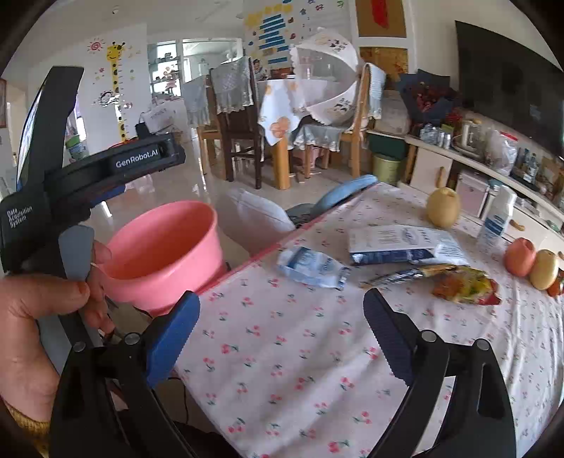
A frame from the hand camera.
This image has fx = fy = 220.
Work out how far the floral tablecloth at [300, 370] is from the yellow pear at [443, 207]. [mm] 377 mm.
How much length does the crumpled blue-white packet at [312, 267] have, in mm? 95 mm.
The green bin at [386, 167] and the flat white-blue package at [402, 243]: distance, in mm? 1338 mm.
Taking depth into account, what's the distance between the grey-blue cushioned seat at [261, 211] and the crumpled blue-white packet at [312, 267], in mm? 189 mm.
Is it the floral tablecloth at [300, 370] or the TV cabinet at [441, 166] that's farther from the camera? The TV cabinet.
